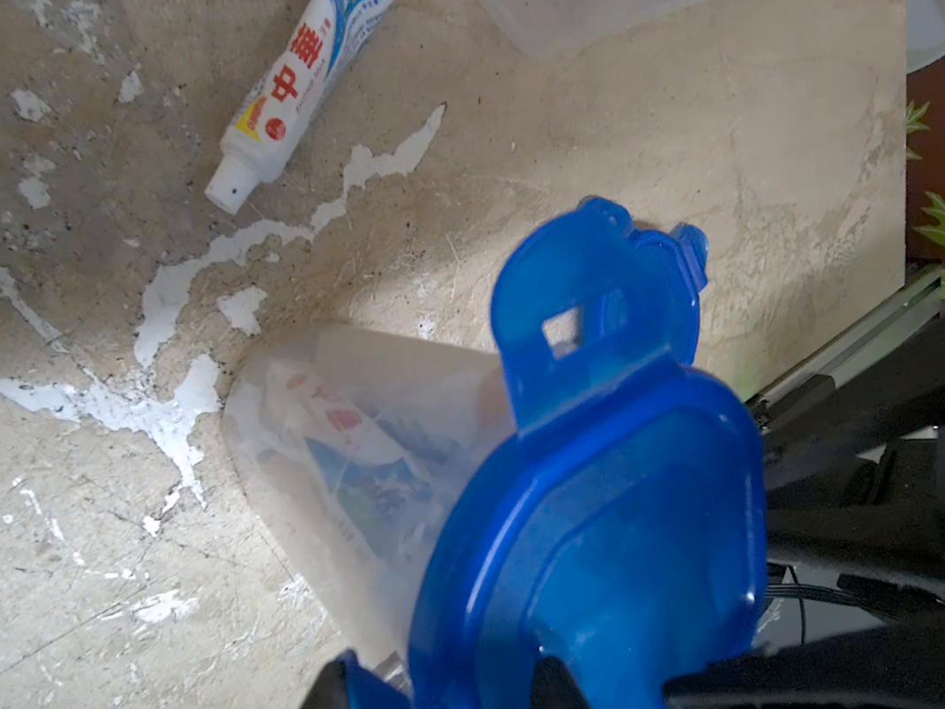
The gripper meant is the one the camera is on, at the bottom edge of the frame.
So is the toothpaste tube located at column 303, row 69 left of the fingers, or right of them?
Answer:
Left
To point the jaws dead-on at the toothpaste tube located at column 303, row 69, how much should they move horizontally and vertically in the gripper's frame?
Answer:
Left by 4.2cm, up by 8.1cm
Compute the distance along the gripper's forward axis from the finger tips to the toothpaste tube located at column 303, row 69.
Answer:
13.9cm
